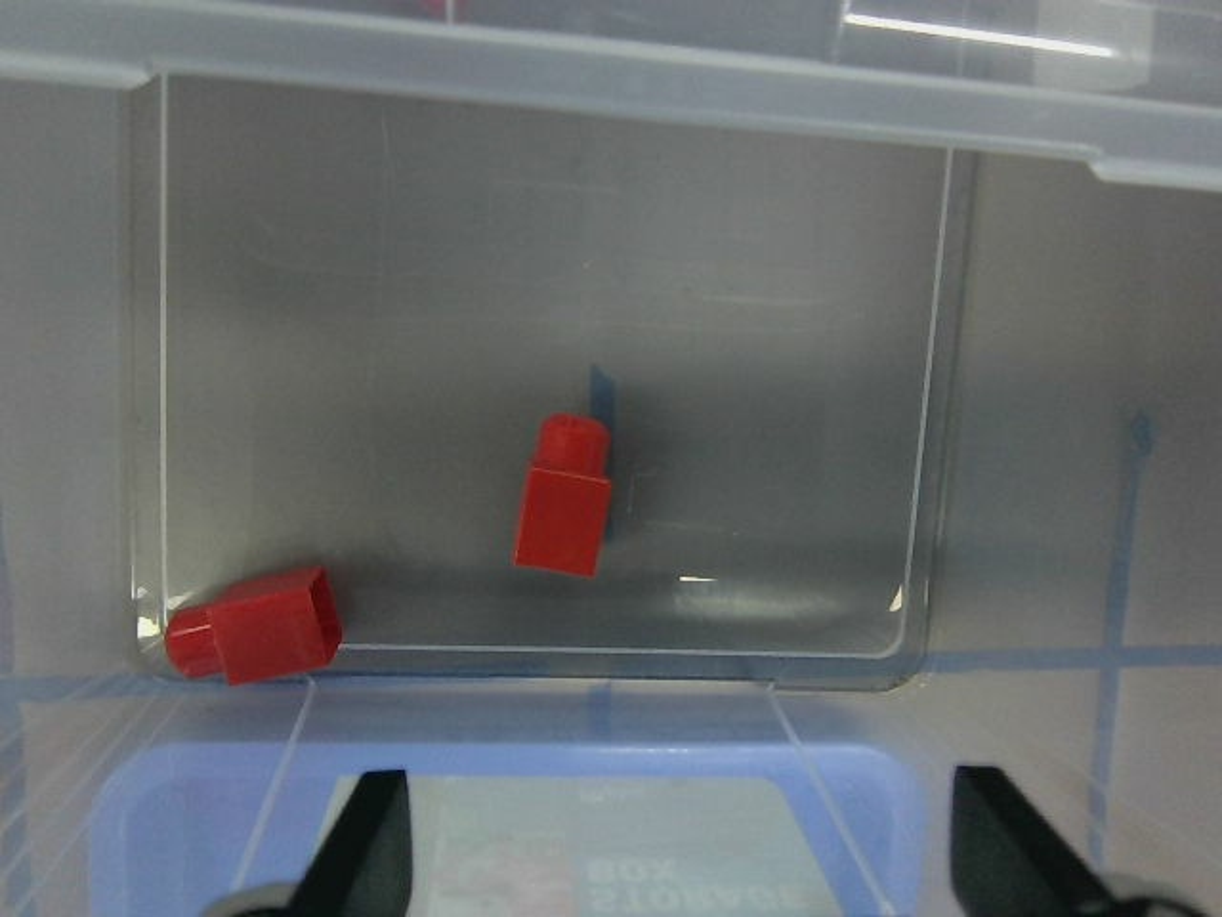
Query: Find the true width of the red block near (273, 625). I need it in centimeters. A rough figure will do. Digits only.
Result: 4
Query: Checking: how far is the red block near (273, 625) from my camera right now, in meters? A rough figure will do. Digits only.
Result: 0.32
